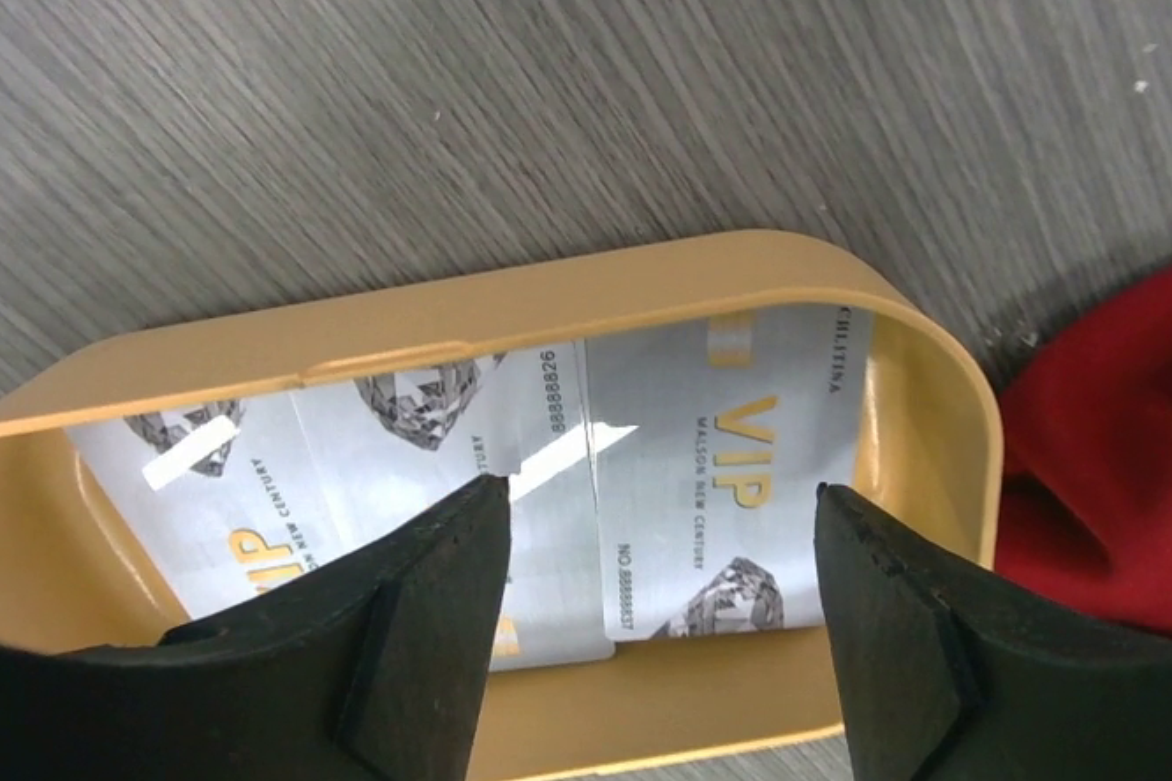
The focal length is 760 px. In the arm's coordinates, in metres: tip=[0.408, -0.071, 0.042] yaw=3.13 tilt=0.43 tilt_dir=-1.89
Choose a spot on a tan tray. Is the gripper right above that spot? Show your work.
Tan tray: at (43, 577)
Spot straight below the gripper: (654, 475)
Gap right in the picture ≈ -0.124 m
Gap up in the picture ≈ -0.015 m
Picture right, in the arm's axes = (cos(yaw), sin(yaw)) = (cos(3.13), sin(3.13)) = (-1.000, 0.012)
Picture up, in the arm's axes = (-sin(yaw), cos(yaw)) = (-0.012, -1.000)
Move = gap right · picture right + gap up · picture up = -0.124 · (-1.000, 0.012) + (-0.015) · (-0.012, -1.000) = (0.124, 0.014) m
Goal = tip + move = (0.408, -0.071) + (0.124, 0.014) = (0.532, -0.057) m
Length of the move = √(0.124² + 0.014²) = 0.125 m
Lined up (within 0.02 m)? 0.125 ≥ 0.02, so no
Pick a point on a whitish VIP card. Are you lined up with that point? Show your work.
Whitish VIP card: at (736, 387)
Spot straight below the gripper: (654, 475)
Gap right in the picture ≈ 0.016 m
Gap up in the picture ≈ 0.020 m
Picture right, in the arm's axes = (cos(yaw), sin(yaw)) = (cos(3.13), sin(3.13)) = (-1.000, 0.012)
Picture up, in the arm's axes = (-sin(yaw), cos(yaw)) = (-0.012, -1.000)
Move = gap right · picture right + gap up · picture up = 0.016 · (-1.000, 0.012) + 0.020 · (-0.012, -1.000) = (-0.016, -0.020) m
Goal = tip + move = (0.408, -0.071) + (-0.016, -0.020) = (0.392, -0.091) m
Length of the move = √((-0.016)² + (-0.020)²) = 0.026 m
Lined up (within 0.02 m)? 0.026 ≥ 0.02, so no
